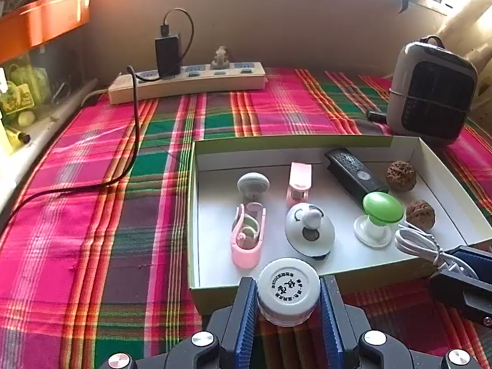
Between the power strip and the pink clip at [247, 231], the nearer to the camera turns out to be the pink clip.
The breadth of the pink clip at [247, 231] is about 21 millimetres.
